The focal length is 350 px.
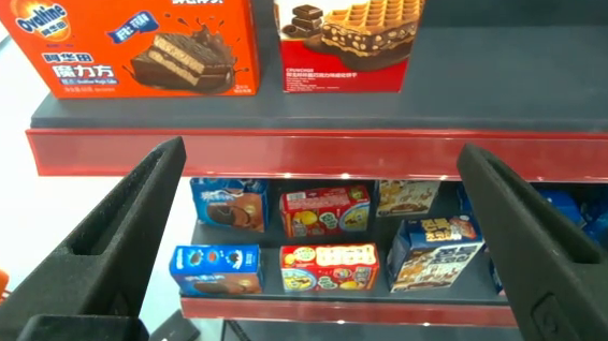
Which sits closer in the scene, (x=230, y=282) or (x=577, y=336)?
(x=577, y=336)

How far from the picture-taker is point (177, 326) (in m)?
0.998

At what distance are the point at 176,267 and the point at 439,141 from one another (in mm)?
424

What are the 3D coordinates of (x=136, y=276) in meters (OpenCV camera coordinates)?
(-0.043, 0.027, 0.091)

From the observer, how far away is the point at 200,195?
615mm

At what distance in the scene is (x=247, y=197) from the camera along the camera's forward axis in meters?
0.600

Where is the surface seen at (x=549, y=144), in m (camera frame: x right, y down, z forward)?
(0.179, -0.019, 0.268)

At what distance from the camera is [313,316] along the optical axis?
1.967 feet

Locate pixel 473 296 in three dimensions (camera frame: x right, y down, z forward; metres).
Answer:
(0.267, 0.199, 0.576)

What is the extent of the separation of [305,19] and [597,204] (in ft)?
1.914

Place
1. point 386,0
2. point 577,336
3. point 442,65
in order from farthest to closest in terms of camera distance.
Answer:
point 442,65, point 386,0, point 577,336

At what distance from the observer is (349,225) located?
2.068 feet

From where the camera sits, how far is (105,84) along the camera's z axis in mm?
279

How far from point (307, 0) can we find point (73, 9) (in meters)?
0.155

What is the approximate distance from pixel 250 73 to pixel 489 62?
0.685ft

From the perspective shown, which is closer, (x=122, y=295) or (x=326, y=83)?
(x=122, y=295)

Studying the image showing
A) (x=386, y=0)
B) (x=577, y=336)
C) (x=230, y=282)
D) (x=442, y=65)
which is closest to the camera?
(x=577, y=336)

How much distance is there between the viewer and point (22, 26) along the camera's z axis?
243 millimetres

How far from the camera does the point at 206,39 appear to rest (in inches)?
9.61

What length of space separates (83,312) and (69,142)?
0.265m

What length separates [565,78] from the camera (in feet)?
1.009

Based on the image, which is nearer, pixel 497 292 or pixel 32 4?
pixel 32 4

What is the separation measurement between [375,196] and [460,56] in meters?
0.339
